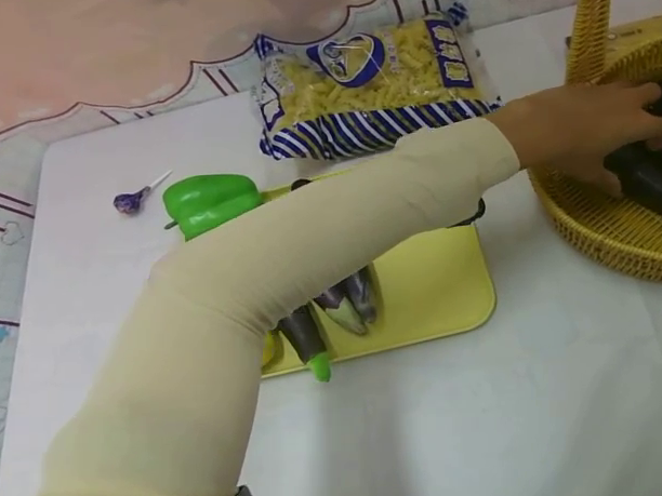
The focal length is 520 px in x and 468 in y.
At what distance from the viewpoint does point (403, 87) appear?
1.720 ft

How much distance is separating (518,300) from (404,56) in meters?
0.295

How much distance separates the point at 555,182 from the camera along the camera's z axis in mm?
482

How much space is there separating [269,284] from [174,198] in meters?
0.303

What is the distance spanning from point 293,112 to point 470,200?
0.961 feet

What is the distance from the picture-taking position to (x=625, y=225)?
0.441 m

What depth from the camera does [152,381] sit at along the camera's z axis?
21.9 cm

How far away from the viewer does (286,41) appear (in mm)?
612

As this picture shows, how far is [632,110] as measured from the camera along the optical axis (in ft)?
1.110

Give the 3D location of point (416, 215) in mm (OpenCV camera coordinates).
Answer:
(51, -21, 301)

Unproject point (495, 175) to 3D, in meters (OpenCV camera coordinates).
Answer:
(0.104, -0.051, 0.316)

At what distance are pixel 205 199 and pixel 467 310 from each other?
0.910ft

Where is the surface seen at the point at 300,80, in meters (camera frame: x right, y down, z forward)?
(-0.031, -0.201, 0.581)

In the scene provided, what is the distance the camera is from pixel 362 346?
0.489m

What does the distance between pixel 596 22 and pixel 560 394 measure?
33.7 cm

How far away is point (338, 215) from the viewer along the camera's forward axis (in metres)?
0.279

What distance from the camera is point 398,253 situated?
503 mm
